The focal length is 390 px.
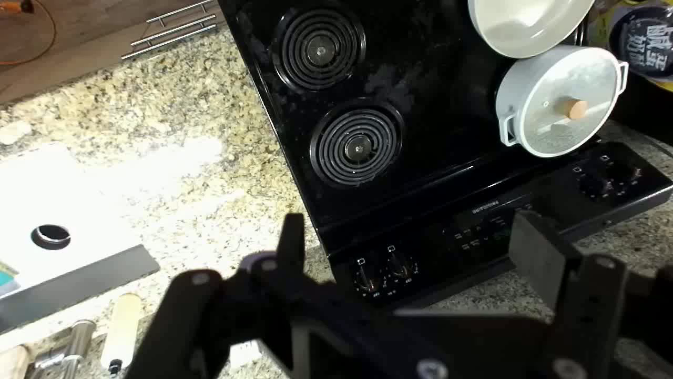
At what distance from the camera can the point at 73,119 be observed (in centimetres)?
72.6

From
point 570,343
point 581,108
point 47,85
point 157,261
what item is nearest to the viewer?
point 570,343

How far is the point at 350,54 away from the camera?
2.571 feet

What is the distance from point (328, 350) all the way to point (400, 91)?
81.6 centimetres

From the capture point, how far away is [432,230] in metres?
0.872

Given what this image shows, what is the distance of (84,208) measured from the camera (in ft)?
2.704

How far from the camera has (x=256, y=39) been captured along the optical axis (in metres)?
0.719

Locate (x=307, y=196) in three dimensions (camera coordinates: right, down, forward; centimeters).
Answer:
(-7.5, 1.3, 92.8)

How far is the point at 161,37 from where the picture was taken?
0.750 metres

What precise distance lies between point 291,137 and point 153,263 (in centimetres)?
48.0

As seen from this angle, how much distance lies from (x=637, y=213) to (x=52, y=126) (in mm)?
1222

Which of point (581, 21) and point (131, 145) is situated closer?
point (131, 145)

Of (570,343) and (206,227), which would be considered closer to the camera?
(570,343)

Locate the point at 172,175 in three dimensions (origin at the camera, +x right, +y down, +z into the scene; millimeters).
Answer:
(-361, -34, 836)

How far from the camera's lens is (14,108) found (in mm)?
691

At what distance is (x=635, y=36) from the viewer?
85.5 centimetres

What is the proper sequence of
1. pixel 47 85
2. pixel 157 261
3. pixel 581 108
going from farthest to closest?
pixel 157 261 → pixel 581 108 → pixel 47 85

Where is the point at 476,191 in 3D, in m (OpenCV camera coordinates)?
(0.340, 0.001, 0.956)

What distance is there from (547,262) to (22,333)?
3.947 ft

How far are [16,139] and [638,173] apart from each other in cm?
127.8

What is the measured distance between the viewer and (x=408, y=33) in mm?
802

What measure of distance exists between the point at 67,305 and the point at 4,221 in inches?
10.07
